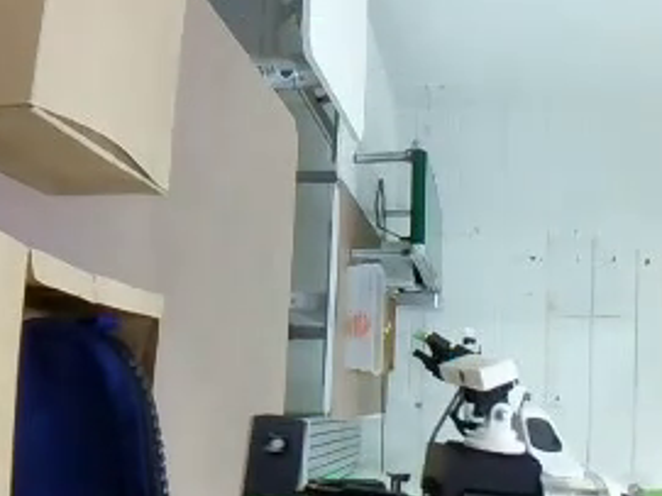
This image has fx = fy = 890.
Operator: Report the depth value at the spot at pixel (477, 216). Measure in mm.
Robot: 3509 mm
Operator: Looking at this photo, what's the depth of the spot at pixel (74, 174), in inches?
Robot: 21.0 in
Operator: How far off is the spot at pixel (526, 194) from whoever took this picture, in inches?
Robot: 137.7 in
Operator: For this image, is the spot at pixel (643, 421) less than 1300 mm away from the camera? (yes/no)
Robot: no
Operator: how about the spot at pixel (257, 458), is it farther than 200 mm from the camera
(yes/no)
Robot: yes
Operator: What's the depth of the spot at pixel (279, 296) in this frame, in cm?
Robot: 120.8 cm
